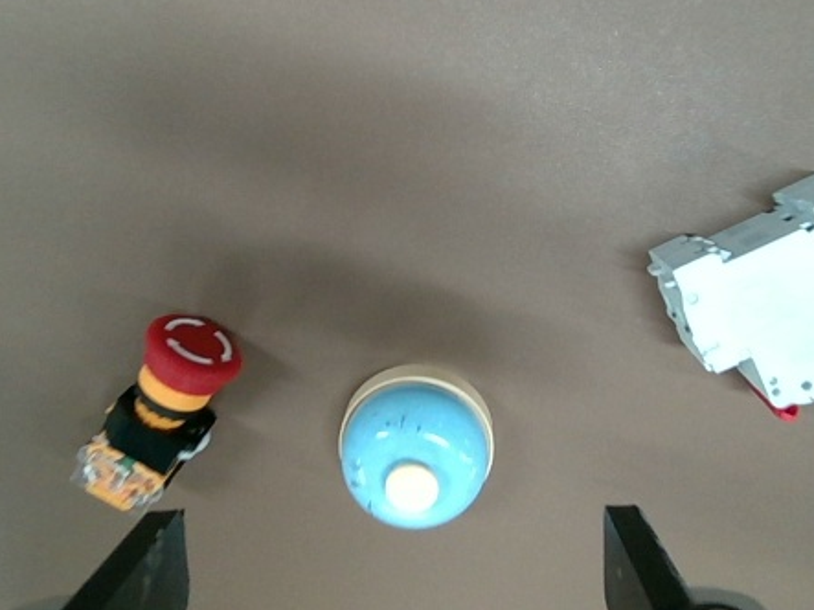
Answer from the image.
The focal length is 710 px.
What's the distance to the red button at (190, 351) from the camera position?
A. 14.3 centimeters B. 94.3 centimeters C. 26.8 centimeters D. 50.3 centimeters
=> C
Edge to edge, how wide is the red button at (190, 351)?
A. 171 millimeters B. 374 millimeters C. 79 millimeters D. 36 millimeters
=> D
